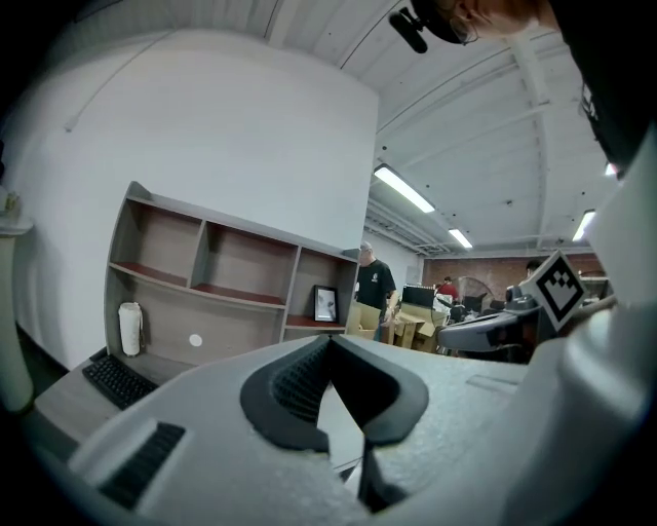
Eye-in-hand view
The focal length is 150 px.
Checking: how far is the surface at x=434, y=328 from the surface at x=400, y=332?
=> Straight line: 0.45 m.
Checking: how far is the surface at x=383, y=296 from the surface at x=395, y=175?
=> Straight line: 1.36 m.
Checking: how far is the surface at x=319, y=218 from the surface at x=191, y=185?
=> Straight line: 0.55 m.
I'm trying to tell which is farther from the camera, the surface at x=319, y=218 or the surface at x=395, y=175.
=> The surface at x=395, y=175, it's more distant.
